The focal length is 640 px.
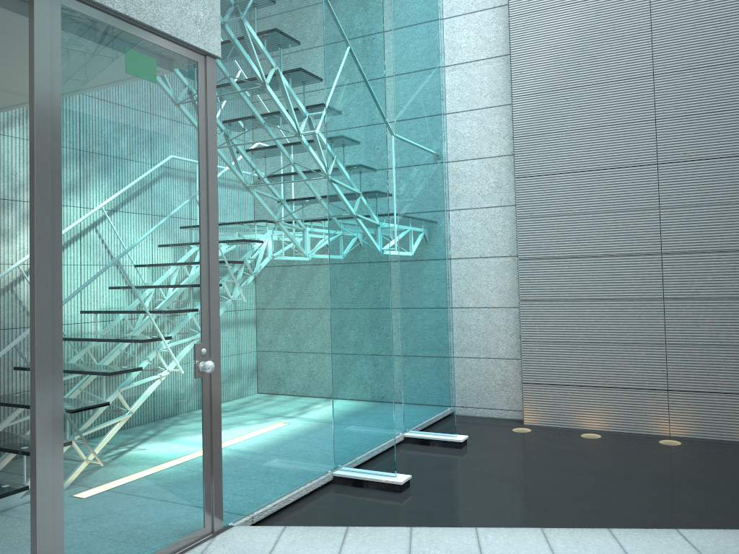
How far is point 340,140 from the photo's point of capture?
11.8ft

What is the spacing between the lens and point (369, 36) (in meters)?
3.53

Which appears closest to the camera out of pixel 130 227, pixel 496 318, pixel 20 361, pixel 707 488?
pixel 130 227

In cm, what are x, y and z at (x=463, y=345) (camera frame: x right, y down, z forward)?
(77, 74, 522)

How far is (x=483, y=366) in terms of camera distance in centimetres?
514

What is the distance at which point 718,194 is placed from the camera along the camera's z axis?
4.25 m

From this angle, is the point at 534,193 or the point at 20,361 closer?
the point at 20,361

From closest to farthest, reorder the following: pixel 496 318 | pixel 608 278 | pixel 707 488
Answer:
pixel 707 488 < pixel 608 278 < pixel 496 318

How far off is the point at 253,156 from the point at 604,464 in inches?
104

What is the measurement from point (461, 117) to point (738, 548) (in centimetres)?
369

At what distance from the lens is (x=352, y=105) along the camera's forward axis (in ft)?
11.7

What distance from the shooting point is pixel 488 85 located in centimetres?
517

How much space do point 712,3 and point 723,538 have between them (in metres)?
3.45

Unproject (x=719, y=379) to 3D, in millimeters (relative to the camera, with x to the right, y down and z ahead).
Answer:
(2301, 823, 4209)

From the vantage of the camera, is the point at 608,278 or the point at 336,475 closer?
the point at 336,475

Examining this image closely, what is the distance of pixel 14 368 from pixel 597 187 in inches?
159

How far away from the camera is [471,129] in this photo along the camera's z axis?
5.23m

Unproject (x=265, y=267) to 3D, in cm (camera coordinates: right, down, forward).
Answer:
(-50, 6, 308)

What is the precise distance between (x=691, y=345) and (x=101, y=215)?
379 centimetres

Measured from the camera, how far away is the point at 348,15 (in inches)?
142

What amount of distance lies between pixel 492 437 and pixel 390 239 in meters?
1.55

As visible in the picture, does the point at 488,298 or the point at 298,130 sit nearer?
the point at 298,130

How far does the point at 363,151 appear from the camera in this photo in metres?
3.54
